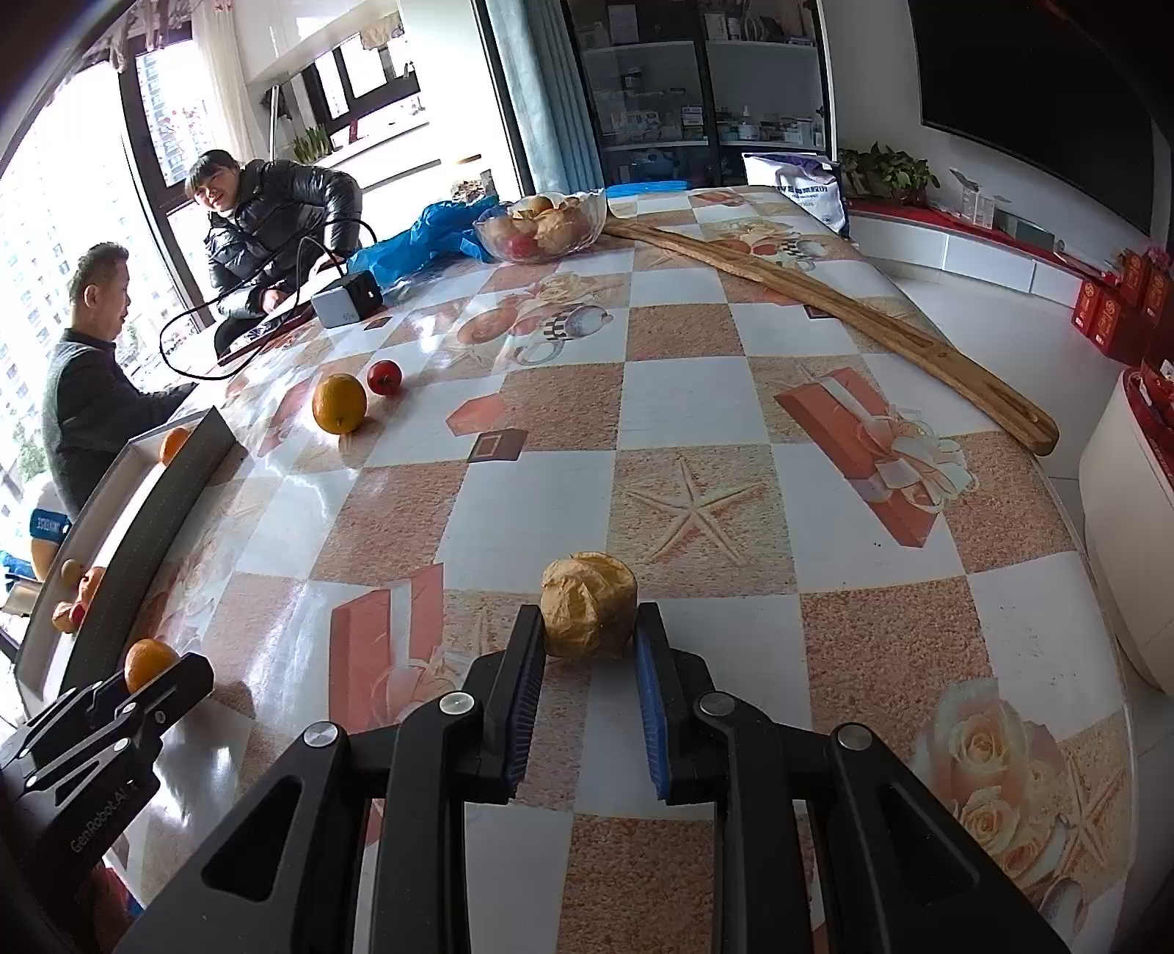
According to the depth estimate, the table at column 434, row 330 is 30 cm from the camera.
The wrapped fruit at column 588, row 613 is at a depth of 10 cm.
